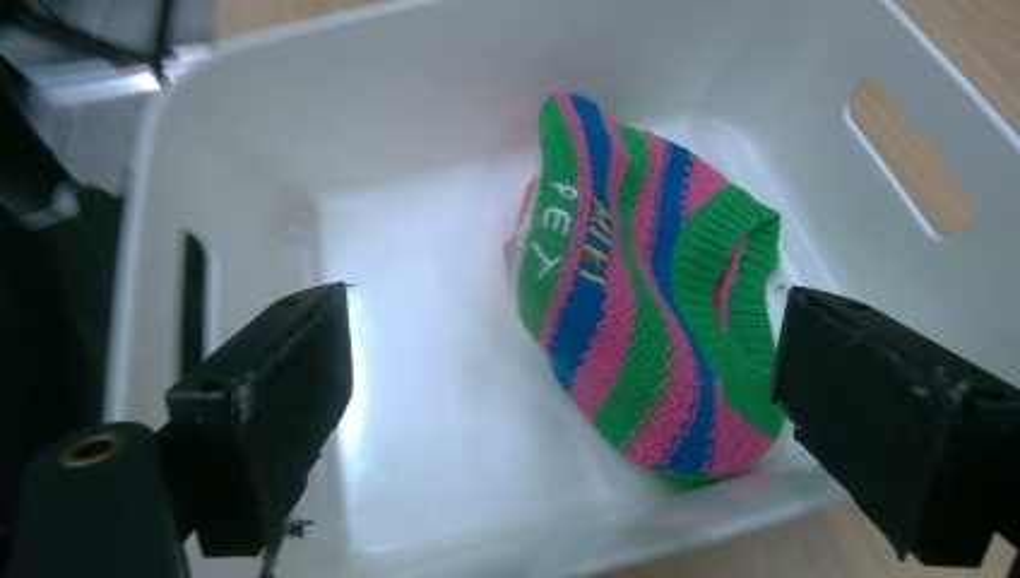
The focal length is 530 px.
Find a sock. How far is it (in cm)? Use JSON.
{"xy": [643, 299], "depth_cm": 19.4}
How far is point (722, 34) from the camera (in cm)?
24.9
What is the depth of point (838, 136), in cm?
23.1
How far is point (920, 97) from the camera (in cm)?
19.1
